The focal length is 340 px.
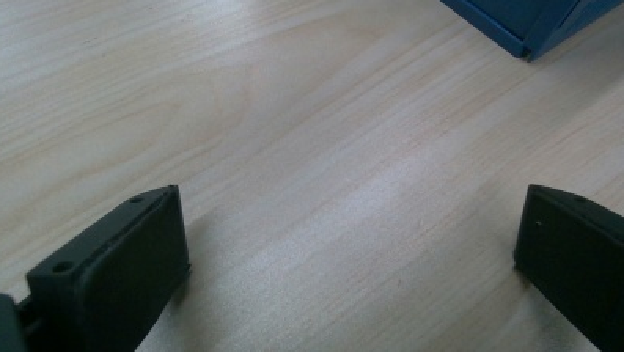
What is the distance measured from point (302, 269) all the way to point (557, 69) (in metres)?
0.12

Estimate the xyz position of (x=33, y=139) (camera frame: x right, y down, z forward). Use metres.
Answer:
(-0.099, -0.013, 0.121)

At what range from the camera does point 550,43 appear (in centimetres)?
13.1

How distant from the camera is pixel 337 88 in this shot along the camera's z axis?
13.0cm

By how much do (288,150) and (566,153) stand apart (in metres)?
0.10

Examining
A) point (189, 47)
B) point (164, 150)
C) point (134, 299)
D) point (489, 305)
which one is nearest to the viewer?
point (134, 299)

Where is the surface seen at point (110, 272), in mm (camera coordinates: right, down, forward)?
(-36, 17, 62)

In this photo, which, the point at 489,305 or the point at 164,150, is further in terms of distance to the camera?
the point at 164,150

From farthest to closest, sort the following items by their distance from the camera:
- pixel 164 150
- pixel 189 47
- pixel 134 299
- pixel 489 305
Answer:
pixel 189 47, pixel 164 150, pixel 489 305, pixel 134 299

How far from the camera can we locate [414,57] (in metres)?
0.14

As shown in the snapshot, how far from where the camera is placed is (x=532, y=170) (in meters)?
0.11

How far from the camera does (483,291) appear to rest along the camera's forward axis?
0.317 feet

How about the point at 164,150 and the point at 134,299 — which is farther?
the point at 164,150

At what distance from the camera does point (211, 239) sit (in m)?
0.10

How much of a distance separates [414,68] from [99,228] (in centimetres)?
11.8

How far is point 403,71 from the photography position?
0.438ft

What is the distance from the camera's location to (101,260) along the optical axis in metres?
0.06

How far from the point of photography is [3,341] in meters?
0.04

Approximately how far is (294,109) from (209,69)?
3.9 cm

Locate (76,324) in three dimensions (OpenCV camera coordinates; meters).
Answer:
(-0.038, 0.024, 0.055)

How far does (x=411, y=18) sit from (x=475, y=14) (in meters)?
0.03

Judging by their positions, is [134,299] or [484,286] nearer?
[134,299]

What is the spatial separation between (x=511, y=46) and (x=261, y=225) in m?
0.12
